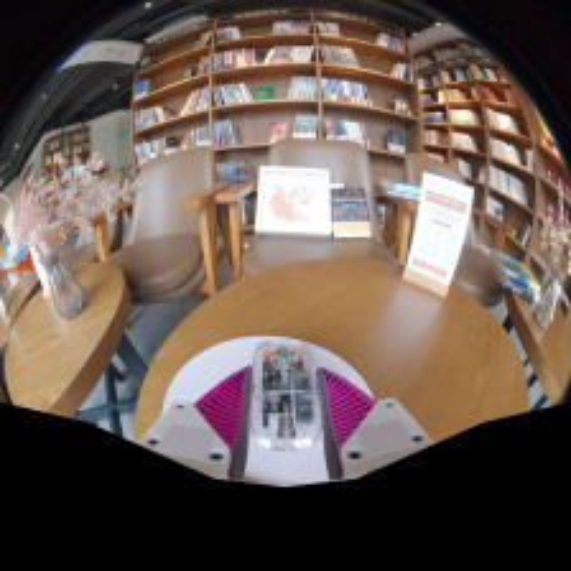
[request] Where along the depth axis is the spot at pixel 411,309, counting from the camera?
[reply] 33.9 centimetres.
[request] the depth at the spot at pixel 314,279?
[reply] 42.0 centimetres.
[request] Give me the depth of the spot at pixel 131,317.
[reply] 106.8 centimetres.
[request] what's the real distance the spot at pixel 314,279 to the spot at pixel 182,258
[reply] 53.0 centimetres.
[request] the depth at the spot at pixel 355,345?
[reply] 28.4 centimetres.
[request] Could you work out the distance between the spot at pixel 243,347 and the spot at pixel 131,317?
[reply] 116.5 centimetres.
